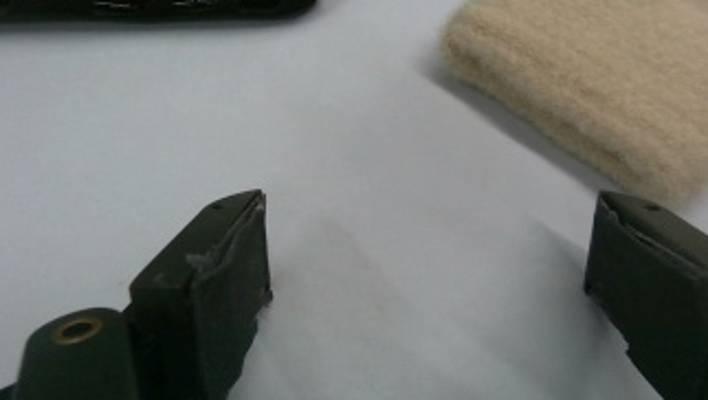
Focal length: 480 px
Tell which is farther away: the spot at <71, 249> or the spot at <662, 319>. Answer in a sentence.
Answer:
Measured from the camera, the farther of the spot at <71, 249> and the spot at <662, 319> is the spot at <71, 249>.
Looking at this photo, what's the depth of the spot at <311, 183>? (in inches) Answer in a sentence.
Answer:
From the viewpoint of this photo, the spot at <311, 183> is 4.9 inches away.
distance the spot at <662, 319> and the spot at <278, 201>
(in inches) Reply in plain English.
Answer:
Straight-line distance, the spot at <662, 319> to the spot at <278, 201>: 3.4 inches.
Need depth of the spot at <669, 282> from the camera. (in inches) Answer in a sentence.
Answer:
The distance between the camera and the spot at <669, 282> comes out to 2.6 inches.
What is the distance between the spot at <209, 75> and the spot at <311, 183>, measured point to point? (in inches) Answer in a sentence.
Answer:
As the crow flies, the spot at <209, 75> to the spot at <311, 183> is 1.9 inches.
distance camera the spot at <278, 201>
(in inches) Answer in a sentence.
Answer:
The distance between the lens and the spot at <278, 201> is 4.8 inches.
